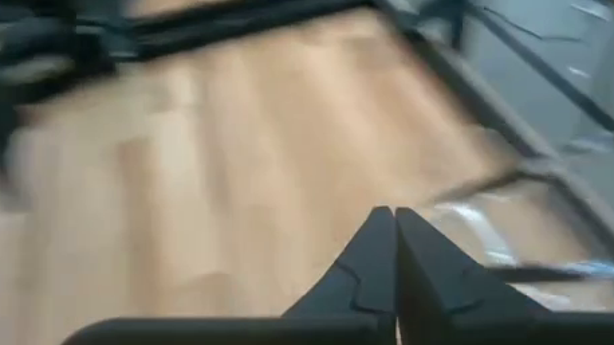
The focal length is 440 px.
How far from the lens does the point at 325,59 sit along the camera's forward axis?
1.615ft

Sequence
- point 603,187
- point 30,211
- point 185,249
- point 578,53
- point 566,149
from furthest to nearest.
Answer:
1. point 578,53
2. point 566,149
3. point 603,187
4. point 30,211
5. point 185,249

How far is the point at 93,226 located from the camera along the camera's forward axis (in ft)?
1.235

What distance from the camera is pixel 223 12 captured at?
1.808ft

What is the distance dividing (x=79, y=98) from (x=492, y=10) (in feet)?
6.543

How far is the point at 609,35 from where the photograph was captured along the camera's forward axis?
1.747 meters

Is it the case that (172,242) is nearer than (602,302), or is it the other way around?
(602,302)

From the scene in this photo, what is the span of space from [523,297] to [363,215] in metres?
0.288

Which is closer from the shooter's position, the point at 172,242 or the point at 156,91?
the point at 172,242

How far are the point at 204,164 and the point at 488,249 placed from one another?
254mm

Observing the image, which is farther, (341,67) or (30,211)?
(341,67)

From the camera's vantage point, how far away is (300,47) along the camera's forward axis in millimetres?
511

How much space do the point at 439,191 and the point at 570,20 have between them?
1.986m

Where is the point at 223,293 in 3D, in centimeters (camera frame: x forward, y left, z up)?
(32.2, 5.9, -8.6)

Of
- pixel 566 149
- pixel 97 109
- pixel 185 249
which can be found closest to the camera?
pixel 185 249

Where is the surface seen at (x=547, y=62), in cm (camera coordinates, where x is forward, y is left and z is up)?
(167.9, -99.5, 45.4)

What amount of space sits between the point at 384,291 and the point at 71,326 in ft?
1.057

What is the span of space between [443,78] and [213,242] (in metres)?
0.278

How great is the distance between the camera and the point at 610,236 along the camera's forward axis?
0.295 meters

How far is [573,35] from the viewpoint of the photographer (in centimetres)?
177.8

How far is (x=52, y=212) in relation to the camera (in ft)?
1.280

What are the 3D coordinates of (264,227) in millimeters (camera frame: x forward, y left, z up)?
(354, 33, -43)

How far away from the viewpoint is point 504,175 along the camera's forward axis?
0.357 m
